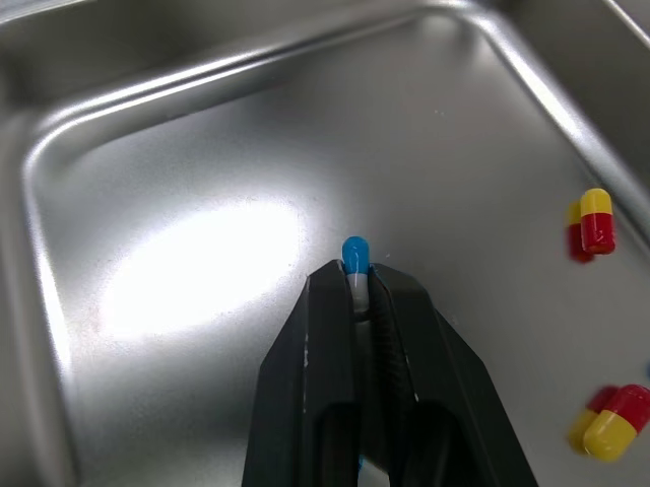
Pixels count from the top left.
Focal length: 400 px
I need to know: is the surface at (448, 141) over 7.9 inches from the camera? no
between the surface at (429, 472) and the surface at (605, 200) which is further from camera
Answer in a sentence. Between the surface at (429, 472) and the surface at (605, 200), the object deeper in the scene is the surface at (605, 200).
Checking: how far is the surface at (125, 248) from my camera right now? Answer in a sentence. The distance between the camera and the surface at (125, 248) comes out to 4.1 inches.
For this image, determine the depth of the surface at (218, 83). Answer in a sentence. From the viewpoint of this photo, the surface at (218, 83) is 4.9 inches away.
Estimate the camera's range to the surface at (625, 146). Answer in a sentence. In camera coordinates, the surface at (625, 146) has a depth of 4.5 inches.
